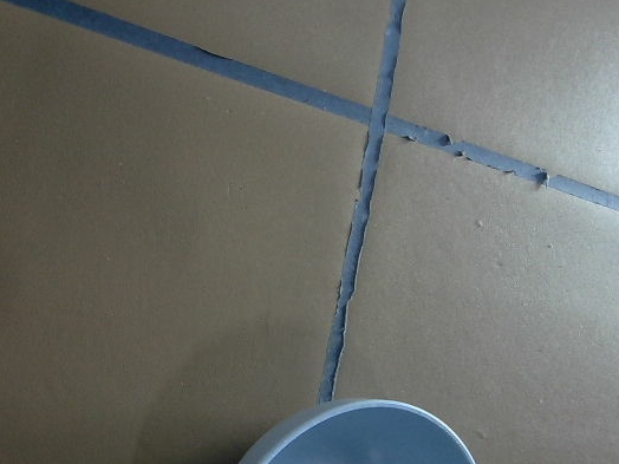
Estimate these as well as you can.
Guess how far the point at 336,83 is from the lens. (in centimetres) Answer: 29.8 centimetres.
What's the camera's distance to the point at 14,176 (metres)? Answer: 0.235 metres.
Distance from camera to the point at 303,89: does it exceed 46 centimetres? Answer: No.
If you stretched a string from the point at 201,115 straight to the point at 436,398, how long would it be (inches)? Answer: 8.0 inches.
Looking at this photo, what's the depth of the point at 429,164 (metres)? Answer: 0.320 metres.
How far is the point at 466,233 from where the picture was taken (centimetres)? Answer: 32.9 centimetres.
